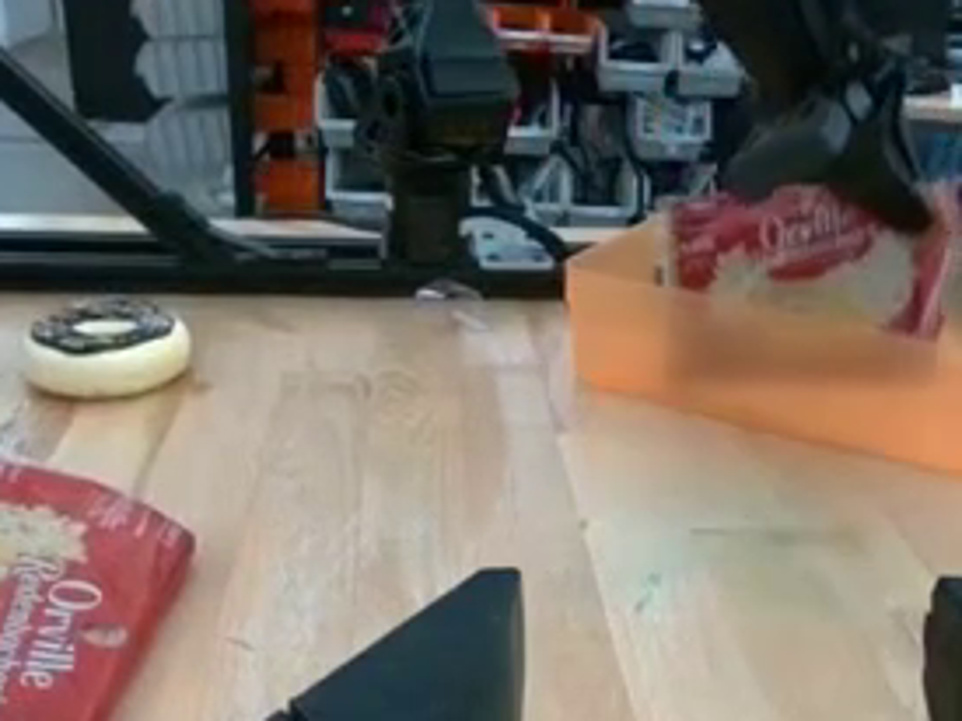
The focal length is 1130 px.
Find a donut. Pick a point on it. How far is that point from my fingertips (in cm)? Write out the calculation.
Where the fingertips would meet: pixel (722, 610), depth ≈ 10.9 cm
Donut: pixel (110, 344), depth ≈ 59.0 cm
Ahead = object depth - fingertip depth = 59.0 - 10.9 = 48.1 cm
Right of the fingertips ≈ -27.4 cm
Down from the fingertips ≈ -5.7 cm
Distance = √(ahead² + right² + down²) = √(48.1² + (-27.4)² + (-5.7)²) = 55.6 cm
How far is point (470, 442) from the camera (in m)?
0.566
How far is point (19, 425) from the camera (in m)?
0.551
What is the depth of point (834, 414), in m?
0.578
